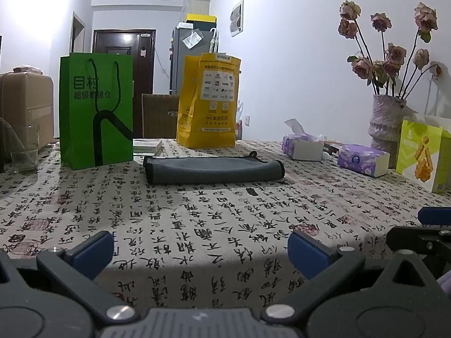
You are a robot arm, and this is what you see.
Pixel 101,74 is 218 mm above the work surface.
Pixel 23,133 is 87 mm above the work surface.
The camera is 174 mm above the work surface.
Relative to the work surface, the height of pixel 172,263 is 0 mm.
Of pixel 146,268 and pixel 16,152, pixel 146,268 is lower.
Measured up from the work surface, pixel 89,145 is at 52 mm.
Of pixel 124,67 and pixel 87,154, pixel 87,154 is lower.
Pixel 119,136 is 66 mm above the work surface.
